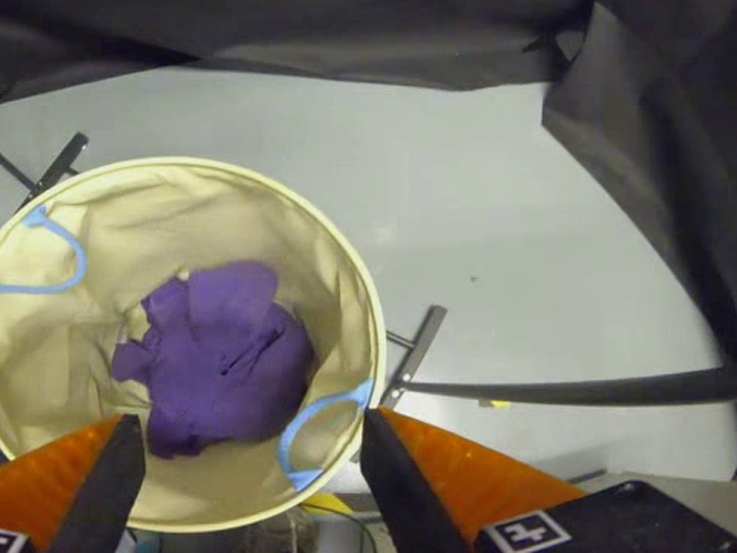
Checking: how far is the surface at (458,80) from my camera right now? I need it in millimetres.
About 1068mm
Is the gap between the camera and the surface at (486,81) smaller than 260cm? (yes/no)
Yes
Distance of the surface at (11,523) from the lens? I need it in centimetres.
About 7.4cm
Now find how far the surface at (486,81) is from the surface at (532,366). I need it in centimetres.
About 73.9cm
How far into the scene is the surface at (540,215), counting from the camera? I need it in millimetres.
About 1066mm
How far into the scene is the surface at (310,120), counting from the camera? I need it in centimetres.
About 102.1cm
